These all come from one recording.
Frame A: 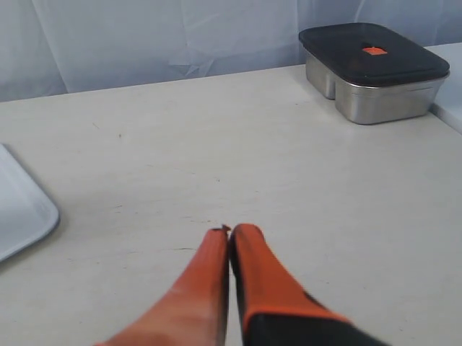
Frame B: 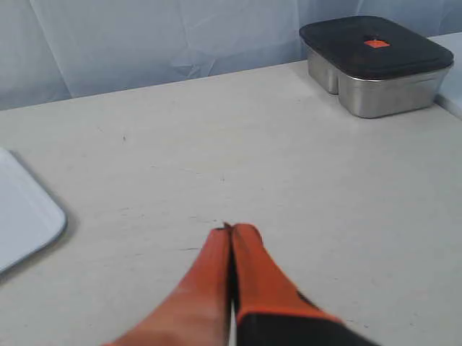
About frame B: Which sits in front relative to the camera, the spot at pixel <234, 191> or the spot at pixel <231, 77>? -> I'd say the spot at pixel <234, 191>.
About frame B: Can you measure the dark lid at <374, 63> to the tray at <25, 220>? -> Looks like 45.7 cm.
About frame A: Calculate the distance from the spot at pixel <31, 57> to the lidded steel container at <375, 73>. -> About 58.6 cm.
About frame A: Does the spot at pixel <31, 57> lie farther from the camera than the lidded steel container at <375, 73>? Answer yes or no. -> Yes
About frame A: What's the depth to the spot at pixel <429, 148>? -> Estimated at 44.0 cm.
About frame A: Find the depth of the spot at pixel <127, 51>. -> Roughly 67.3 cm from the viewpoint.
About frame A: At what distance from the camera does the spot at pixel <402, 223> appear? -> The camera is 34.5 cm from the spot at pixel <402, 223>.
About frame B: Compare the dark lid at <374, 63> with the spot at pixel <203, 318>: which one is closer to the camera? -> Closer: the spot at pixel <203, 318>
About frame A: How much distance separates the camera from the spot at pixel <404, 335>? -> Roughly 25.9 cm.
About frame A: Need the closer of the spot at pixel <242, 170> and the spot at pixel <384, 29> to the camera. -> The spot at pixel <242, 170> is closer.
